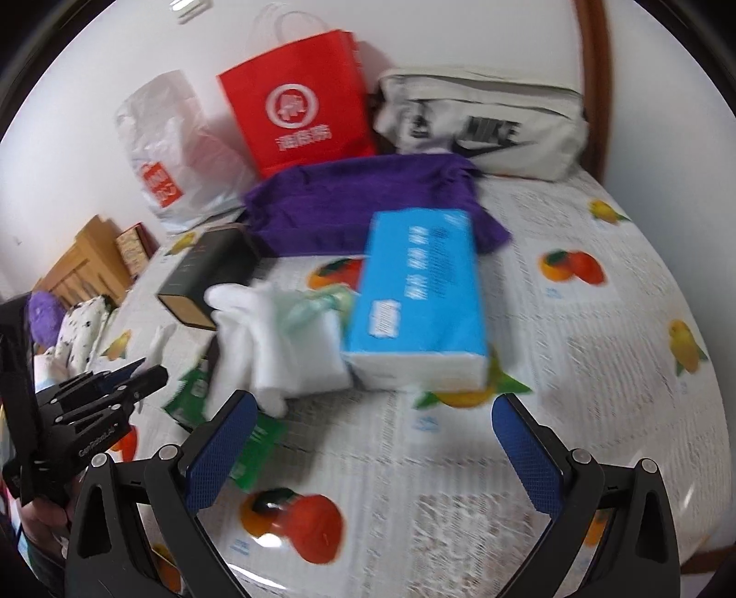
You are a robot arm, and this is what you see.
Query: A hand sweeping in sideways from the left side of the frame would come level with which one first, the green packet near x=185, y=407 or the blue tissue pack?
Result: the green packet
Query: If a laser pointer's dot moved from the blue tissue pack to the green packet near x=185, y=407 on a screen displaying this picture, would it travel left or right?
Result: left
